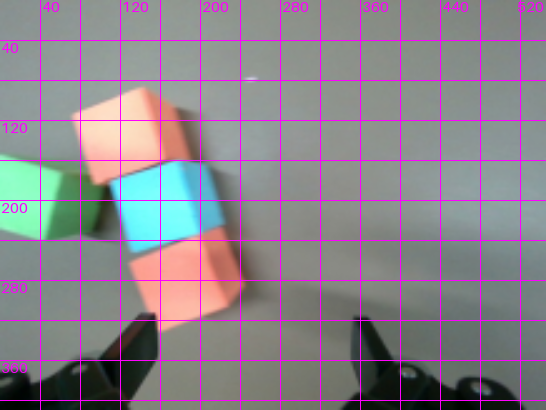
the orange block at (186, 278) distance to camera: 25 centimetres
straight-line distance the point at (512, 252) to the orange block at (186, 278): 27 centimetres
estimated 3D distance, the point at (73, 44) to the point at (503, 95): 39 centimetres
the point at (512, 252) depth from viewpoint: 28 centimetres
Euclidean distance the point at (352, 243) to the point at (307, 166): 8 centimetres
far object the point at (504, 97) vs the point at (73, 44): the point at (73, 44)
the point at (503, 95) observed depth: 27 centimetres
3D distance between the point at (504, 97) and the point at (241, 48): 23 centimetres
